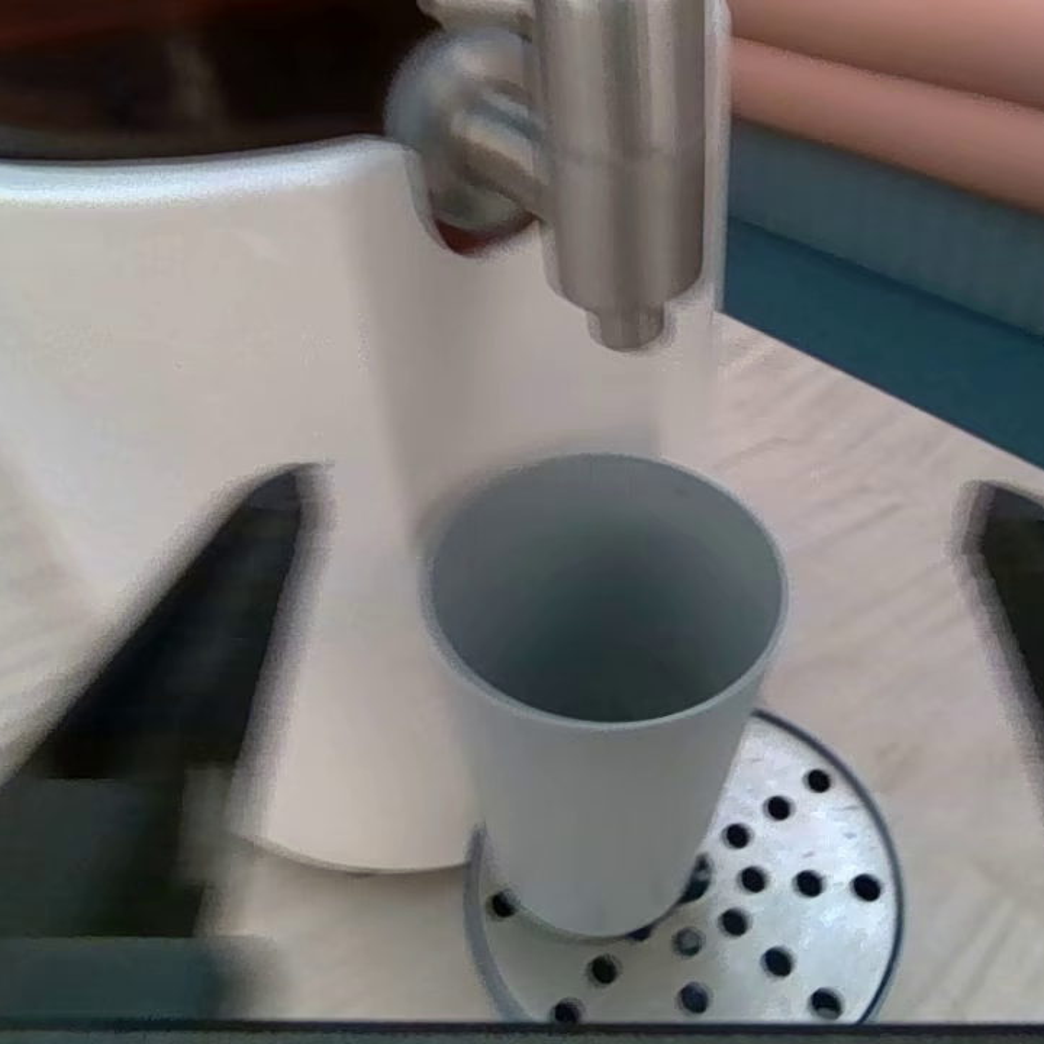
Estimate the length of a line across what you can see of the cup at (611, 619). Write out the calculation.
Real span ≈ 12.2 cm
Edges: (570, 456), (680, 893)
Span in the image = √((680 - 570)² + (893 - 456)²) = 451 px
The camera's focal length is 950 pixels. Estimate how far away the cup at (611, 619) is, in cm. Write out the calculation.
Distance from the camera = focal length · real span / span in the image = 950 · 12.2 / 451 = 25.7 cm
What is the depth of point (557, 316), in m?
0.207
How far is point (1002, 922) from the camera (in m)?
0.305
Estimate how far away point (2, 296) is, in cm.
18.8
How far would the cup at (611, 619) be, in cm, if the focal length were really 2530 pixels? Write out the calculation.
Distance from the camera = focal length · real span / span in the image = 2530 · 12.2 / 451 = 68.4 cm
